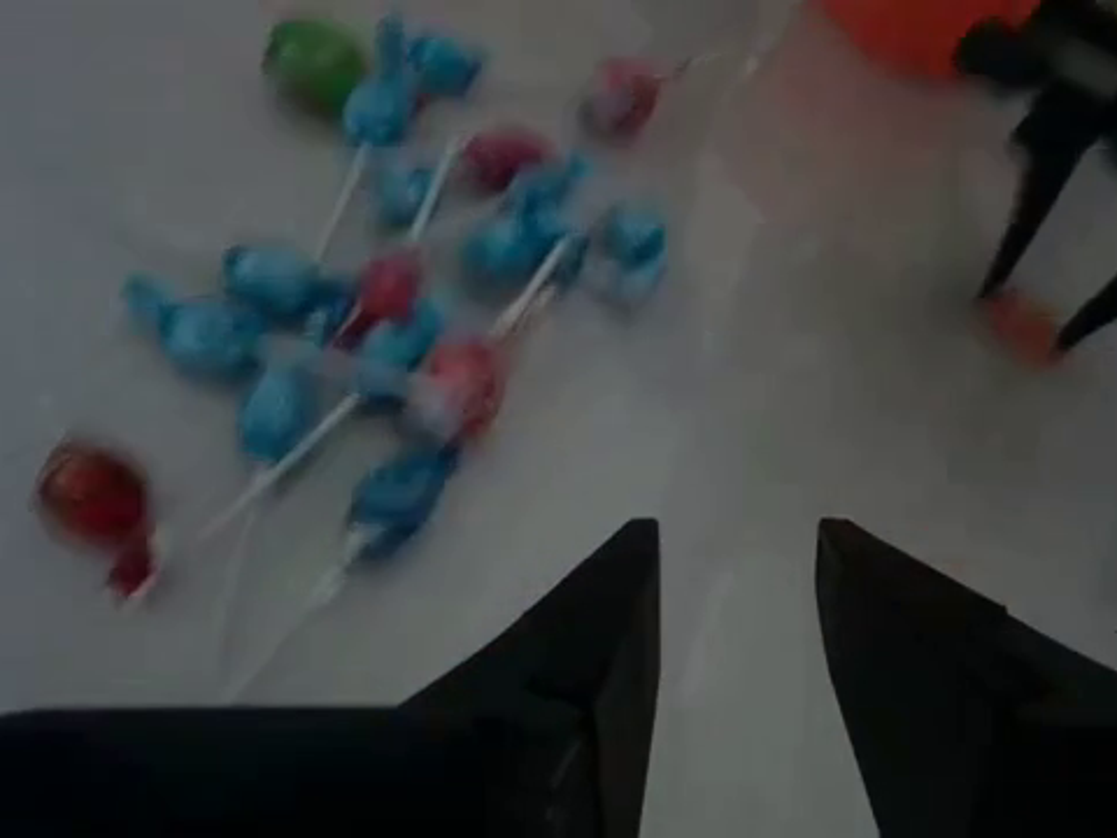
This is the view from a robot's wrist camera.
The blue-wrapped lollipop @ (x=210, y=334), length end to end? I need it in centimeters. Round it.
~4cm
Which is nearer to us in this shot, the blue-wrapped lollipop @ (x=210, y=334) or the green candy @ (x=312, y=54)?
the blue-wrapped lollipop
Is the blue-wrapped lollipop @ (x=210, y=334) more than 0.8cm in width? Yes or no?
yes
